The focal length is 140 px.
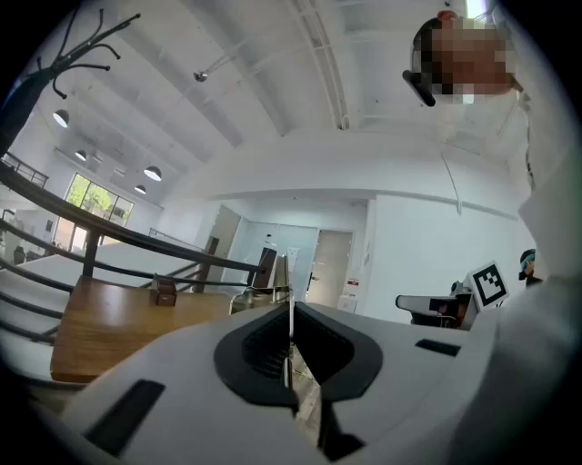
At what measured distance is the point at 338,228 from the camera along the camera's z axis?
3.433 metres

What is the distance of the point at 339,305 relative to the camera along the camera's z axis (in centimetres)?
219.9

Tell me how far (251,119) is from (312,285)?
418.7cm

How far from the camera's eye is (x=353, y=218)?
10.999ft

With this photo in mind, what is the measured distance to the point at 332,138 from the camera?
6.254 ft

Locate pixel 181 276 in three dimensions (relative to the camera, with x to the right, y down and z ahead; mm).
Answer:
(-1875, 733, 1947)

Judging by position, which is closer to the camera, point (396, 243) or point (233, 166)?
point (396, 243)

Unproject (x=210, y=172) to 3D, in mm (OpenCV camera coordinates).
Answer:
(-2210, -1724, 3303)

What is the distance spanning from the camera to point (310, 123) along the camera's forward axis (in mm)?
2228

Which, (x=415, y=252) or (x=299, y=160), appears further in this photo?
(x=299, y=160)

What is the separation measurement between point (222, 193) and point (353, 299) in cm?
320.7

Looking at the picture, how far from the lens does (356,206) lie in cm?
339.7

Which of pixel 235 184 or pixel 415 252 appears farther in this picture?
pixel 235 184

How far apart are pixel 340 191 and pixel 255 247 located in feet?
11.048

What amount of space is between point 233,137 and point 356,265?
4.406m

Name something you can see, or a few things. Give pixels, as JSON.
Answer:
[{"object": "small brown box", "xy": [165, 290]}]

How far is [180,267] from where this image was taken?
195.3cm

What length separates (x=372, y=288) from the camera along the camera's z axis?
1.176m
